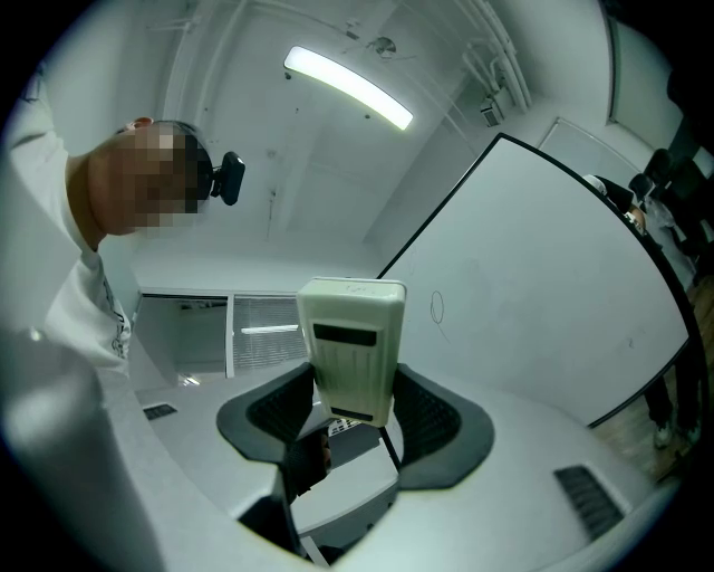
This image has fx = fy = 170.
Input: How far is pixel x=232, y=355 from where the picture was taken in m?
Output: 1.09m
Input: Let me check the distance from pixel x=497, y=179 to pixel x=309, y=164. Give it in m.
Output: 2.22m
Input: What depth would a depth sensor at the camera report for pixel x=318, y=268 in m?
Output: 2.24m
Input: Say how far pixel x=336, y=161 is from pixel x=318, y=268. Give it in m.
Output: 1.51m
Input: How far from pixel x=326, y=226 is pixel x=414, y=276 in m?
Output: 2.42m
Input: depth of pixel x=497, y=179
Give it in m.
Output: 0.42m
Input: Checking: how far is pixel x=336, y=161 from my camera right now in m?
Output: 2.01m
